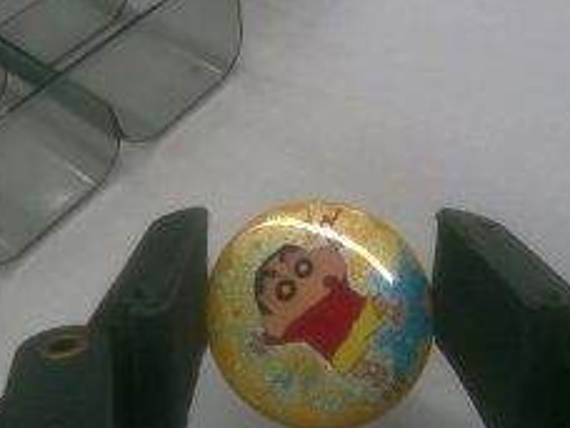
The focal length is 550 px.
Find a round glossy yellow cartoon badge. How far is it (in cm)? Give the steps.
Location: (321, 319)
Opposite edges: (208, 316), (431, 316)
Apparent size = 431 - 208 = 223 px
Actual size: about 3.7 cm
Depth = focal length * actual size / apparent size = 550 * 3.7 / 223 = 9.1 cm
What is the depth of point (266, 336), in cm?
8.6
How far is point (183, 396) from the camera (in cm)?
7.6
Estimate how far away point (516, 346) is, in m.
0.071
